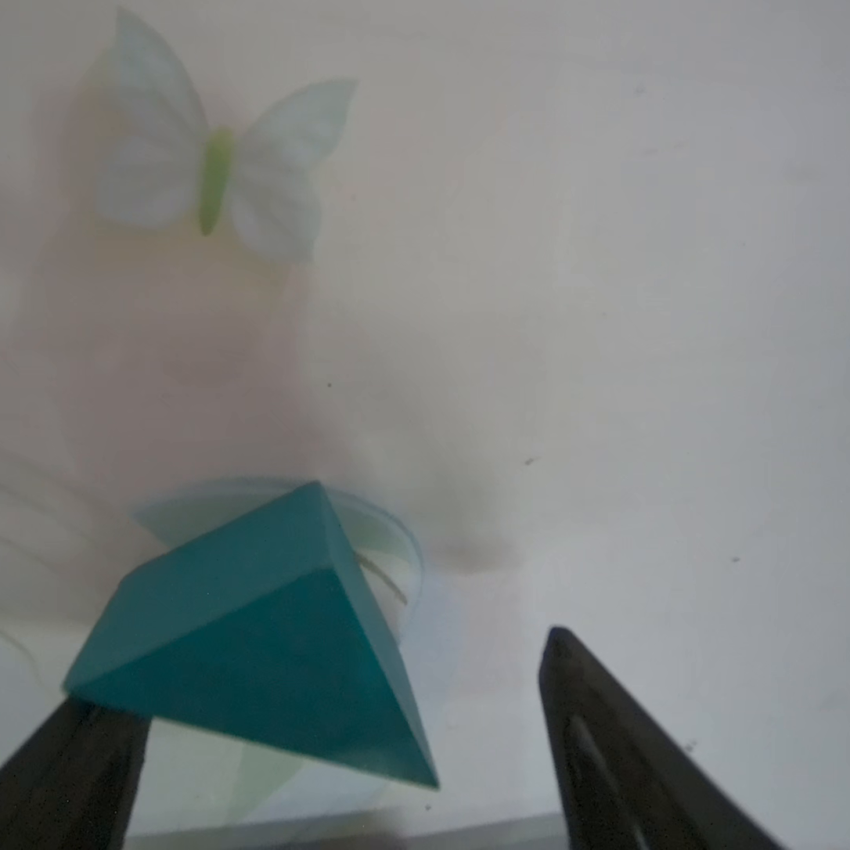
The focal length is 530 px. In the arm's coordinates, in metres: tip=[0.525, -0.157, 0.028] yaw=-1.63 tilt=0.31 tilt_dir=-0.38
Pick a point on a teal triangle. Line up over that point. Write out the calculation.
Teal triangle: at (262, 643)
Going straight down, the gripper lands at: (354, 663)
Offset right in the image ≈ -0.015 m
Offset up in the image ≈ 0.015 m
Image right, in the arm's axes = (cos(yaw), sin(yaw)) = (cos(-1.63), sin(-1.63)) = (-0.059, -0.998)
Image up, in the arm's axes = (-sin(yaw), cos(yaw)) = (0.998, -0.059)
Move = offset right × image right + offset up × image up = -0.015 × (-0.059, -0.998) + 0.015 × (0.998, -0.059) = (0.016, 0.014) m
Target = tip + move = (0.525, -0.157) + (0.016, 0.014) = (0.541, -0.143) m
Distance to move = √(0.016² + 0.014²) = 0.021 m
Lined up to begin with (within 0.02 m)? 0.021 ≥ 0.02, so no
